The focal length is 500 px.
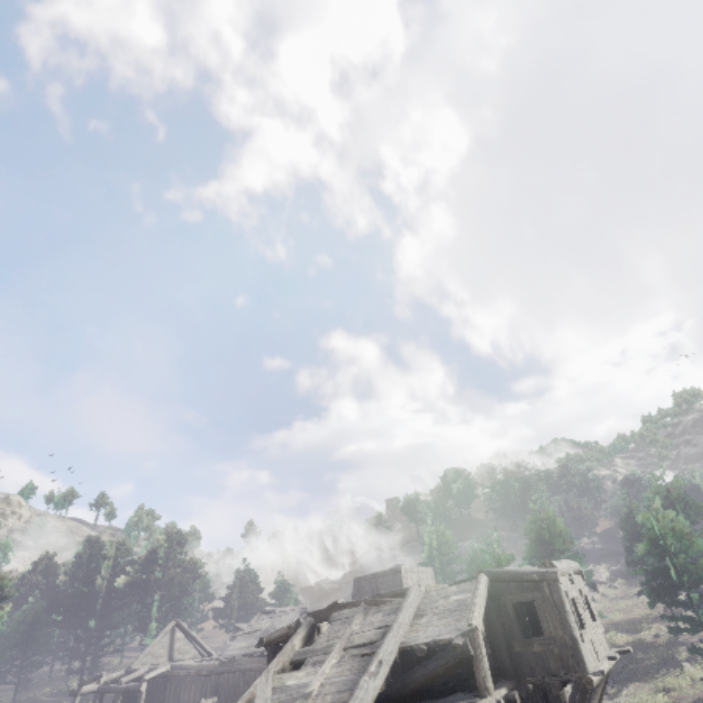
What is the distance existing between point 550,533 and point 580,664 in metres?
23.4

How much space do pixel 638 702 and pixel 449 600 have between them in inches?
760

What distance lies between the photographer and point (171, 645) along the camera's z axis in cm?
5000

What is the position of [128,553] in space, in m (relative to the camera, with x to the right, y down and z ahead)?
(-24.82, 23.09, 63.84)

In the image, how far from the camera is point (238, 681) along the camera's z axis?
4033 centimetres

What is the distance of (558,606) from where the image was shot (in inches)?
608

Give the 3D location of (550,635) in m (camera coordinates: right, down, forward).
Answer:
(6.20, 8.58, 15.38)

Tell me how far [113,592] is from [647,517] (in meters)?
56.7

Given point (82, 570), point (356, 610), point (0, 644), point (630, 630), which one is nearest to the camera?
point (356, 610)

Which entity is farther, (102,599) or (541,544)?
(102,599)

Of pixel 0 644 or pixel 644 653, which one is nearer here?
pixel 644 653

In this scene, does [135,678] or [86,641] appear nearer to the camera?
[135,678]

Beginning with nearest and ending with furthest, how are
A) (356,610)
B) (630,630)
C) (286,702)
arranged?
(286,702) < (356,610) < (630,630)

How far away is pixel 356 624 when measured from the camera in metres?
17.7

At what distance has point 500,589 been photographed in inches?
654

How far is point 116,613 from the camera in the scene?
2536 inches

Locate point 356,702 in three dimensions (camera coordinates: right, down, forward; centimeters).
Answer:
(31, 858, 1323)

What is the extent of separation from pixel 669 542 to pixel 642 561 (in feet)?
51.6

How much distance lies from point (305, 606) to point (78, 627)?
30196mm

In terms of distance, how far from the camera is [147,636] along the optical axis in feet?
195

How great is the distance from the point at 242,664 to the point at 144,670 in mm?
9218

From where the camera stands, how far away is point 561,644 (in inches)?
598

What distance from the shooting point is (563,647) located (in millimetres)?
15135
